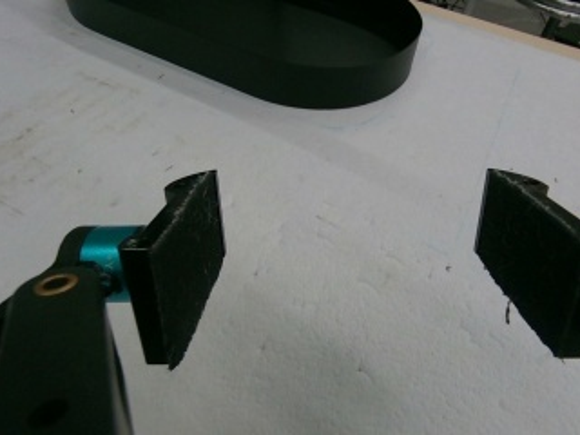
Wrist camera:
Looking through the camera, the point at (376, 142) is about 23 centimeters away.
Weighing the point at (343, 385) against the point at (343, 87) for camera distance, the nearer is the point at (343, 385).
The depth of the point at (477, 301) is 16 centimeters.
The picture puts the point at (62, 51) at a depth of 28 centimeters.
